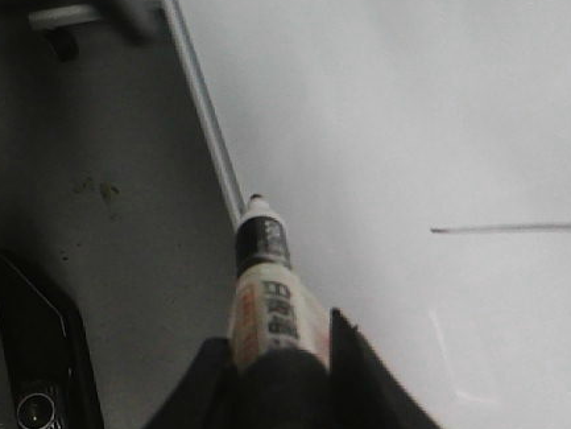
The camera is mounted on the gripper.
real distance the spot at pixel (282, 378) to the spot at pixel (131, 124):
1.126m.
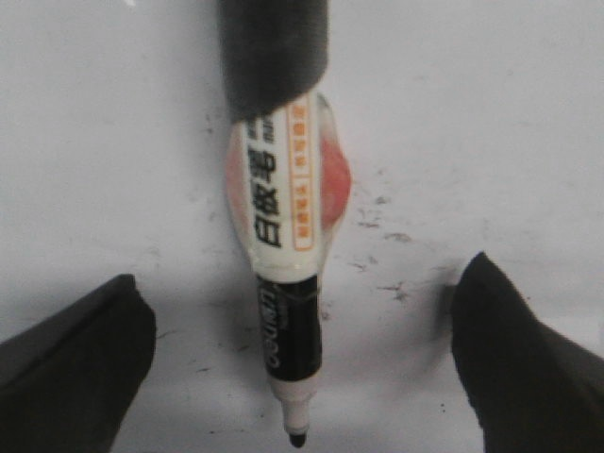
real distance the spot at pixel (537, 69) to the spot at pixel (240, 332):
0.103m.
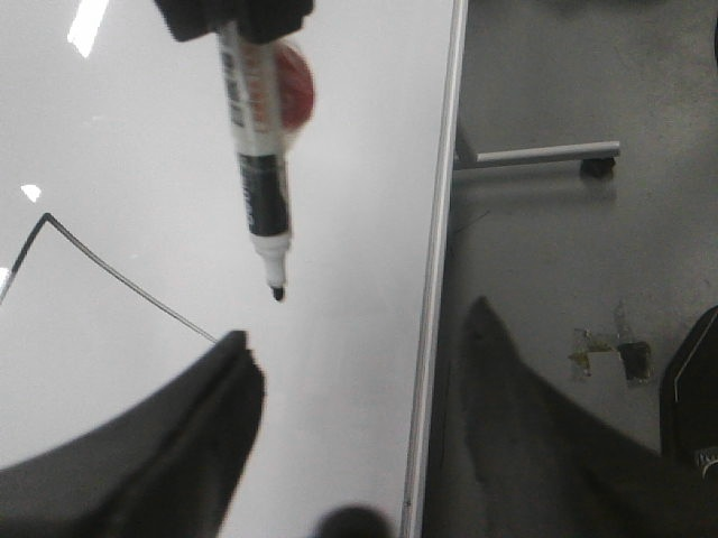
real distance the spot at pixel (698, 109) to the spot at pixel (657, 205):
0.225m.
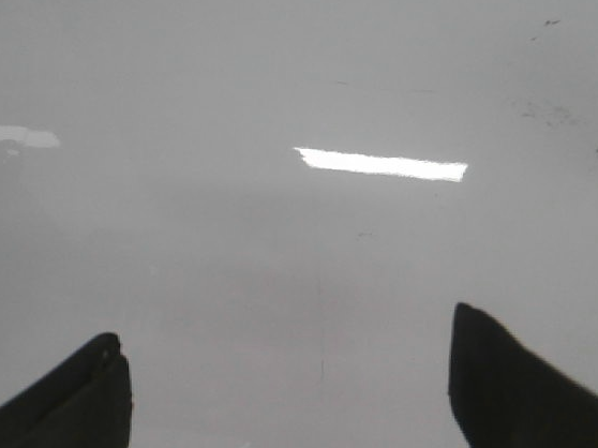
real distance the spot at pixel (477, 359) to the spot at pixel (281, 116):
0.277m.
